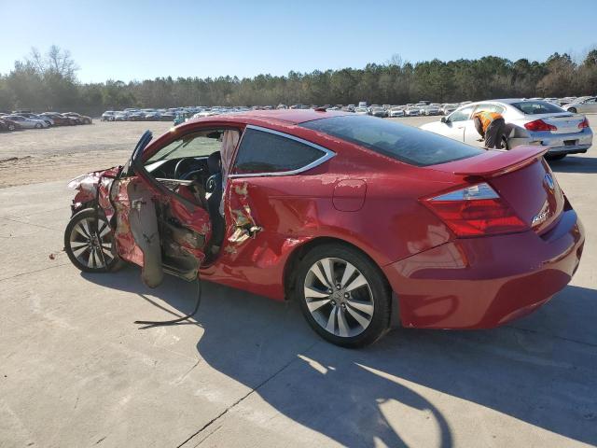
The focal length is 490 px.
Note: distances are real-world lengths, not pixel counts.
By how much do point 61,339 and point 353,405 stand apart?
7.44 feet

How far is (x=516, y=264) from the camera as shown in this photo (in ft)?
8.91

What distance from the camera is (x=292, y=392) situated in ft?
9.46

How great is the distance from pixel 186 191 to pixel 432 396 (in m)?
2.51

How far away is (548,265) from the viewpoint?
2.83 metres

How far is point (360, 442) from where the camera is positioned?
2436mm

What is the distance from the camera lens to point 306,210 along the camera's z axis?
321 cm

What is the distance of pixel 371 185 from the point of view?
299cm

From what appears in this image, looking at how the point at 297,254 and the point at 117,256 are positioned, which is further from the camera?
the point at 117,256

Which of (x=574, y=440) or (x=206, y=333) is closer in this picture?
(x=574, y=440)

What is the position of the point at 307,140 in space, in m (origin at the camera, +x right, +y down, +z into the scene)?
(0.06, -0.57, 3.38)

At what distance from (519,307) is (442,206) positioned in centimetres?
72

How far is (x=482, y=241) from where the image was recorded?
272 cm

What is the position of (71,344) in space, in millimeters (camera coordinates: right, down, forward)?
(-1644, 874, 3557)

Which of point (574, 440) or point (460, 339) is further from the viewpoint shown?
point (460, 339)

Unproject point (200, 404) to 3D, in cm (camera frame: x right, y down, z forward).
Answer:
(-56, 103, 282)

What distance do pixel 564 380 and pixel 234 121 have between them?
284 cm

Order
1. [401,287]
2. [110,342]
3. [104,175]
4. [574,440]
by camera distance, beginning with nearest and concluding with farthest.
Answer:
[574,440] → [401,287] → [110,342] → [104,175]

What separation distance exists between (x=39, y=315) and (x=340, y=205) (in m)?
2.74

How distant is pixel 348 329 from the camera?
3287 mm

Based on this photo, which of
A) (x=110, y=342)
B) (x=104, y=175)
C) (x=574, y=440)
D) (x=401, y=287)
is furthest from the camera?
(x=104, y=175)

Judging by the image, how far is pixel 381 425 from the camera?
2.55 metres

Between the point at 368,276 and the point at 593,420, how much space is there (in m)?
1.37
